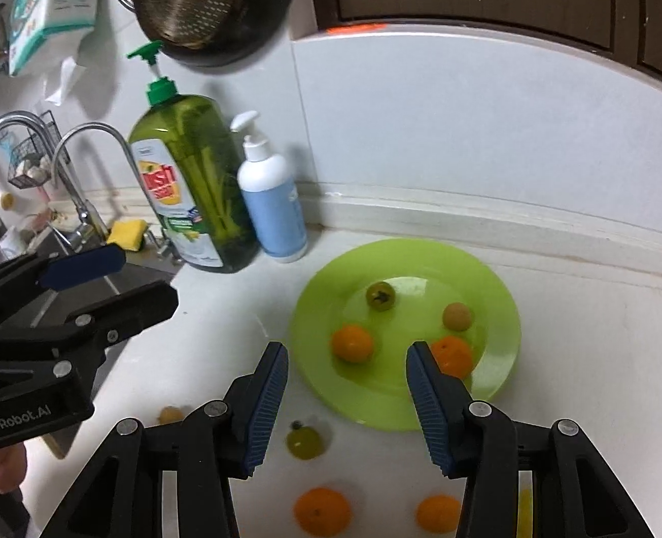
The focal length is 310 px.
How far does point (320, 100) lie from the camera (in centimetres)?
31.4

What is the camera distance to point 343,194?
1.311ft

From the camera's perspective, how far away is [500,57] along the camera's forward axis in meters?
0.214

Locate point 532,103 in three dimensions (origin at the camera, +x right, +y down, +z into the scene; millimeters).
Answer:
(199, -166, 232)

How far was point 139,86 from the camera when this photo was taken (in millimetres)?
355

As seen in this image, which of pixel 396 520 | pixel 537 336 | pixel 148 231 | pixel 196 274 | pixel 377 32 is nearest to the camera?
pixel 396 520

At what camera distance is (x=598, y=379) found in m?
0.211

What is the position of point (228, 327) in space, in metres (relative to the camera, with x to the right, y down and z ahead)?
(-0.115, 0.066, 0.335)

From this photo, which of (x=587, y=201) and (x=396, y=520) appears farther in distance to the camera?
(x=587, y=201)

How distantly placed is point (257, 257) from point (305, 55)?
260 millimetres

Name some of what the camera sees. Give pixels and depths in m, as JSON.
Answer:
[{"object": "lime green plate", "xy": [495, 281], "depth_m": 0.296}, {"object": "small tan fruit", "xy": [457, 317], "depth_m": 0.271}, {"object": "dark green fruit", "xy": [381, 295], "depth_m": 0.299}, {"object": "white-blue pump bottle", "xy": [273, 200], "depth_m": 0.323}, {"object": "green dish soap bottle", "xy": [196, 190], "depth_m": 0.303}]

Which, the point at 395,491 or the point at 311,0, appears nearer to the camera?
the point at 395,491

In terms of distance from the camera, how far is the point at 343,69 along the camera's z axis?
28.0 cm

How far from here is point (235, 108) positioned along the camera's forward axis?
0.350 meters

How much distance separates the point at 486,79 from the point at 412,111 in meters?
0.087

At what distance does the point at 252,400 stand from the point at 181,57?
38.4 cm

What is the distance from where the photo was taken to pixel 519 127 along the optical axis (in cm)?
25.7

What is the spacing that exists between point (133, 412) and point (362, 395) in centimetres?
24.8
